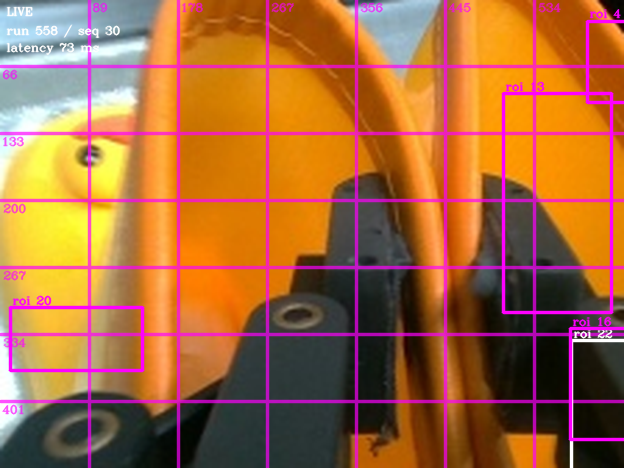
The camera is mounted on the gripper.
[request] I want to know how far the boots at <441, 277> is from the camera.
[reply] 9.4 centimeters
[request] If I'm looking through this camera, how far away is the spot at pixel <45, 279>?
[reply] 21.9 centimeters
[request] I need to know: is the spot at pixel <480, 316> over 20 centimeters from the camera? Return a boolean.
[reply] false
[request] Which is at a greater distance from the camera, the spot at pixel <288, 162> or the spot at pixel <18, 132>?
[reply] the spot at pixel <18, 132>
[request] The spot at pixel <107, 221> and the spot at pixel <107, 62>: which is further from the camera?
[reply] the spot at pixel <107, 62>
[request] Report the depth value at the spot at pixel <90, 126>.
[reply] 23.6 centimeters
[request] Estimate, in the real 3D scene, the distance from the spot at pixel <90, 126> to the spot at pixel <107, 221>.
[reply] 3.8 centimeters
